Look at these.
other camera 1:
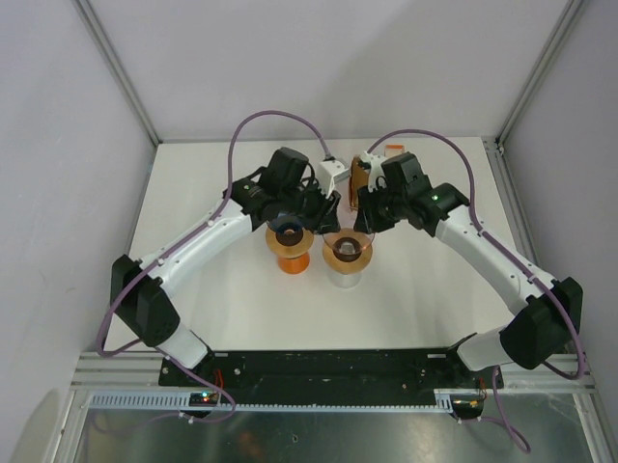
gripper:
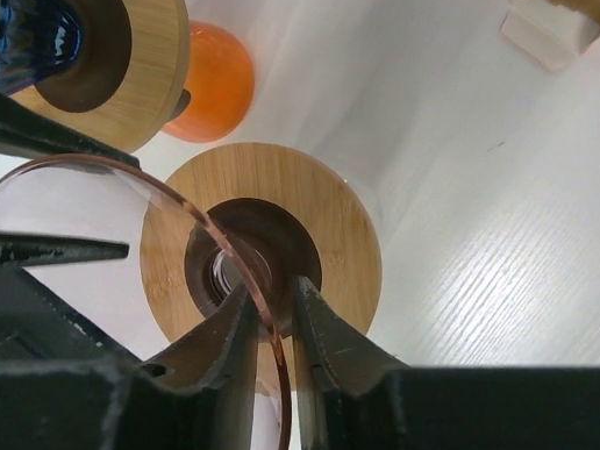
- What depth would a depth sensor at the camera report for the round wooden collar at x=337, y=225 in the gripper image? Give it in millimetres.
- Looks like 199 mm.
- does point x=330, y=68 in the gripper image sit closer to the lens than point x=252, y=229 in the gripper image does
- No.
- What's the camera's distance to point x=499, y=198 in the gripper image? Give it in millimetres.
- 312 mm from the camera.
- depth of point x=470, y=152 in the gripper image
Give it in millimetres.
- It's 313 mm away.
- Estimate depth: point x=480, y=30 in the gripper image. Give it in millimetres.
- Close to 302 mm.
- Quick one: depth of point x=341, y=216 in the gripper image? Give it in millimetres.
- The camera is 199 mm from point x=341, y=216 in the gripper image.
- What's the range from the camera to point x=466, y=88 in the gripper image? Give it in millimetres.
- It's 308 mm away.
